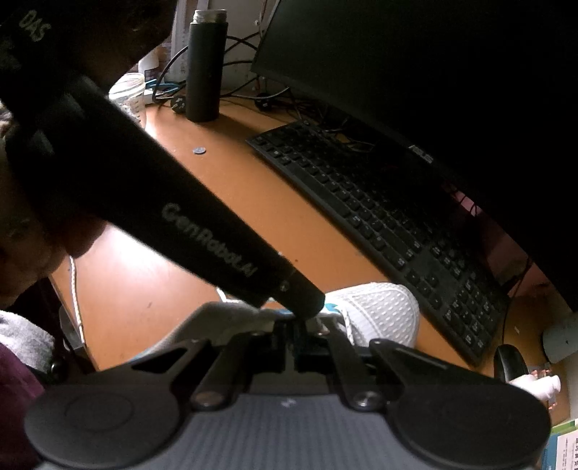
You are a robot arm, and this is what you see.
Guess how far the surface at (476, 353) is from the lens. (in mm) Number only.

232

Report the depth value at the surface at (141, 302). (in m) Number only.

0.223

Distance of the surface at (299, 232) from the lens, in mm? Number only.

309

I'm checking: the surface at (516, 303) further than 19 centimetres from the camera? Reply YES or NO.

YES

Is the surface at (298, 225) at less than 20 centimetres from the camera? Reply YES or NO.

NO

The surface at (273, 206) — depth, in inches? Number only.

12.8

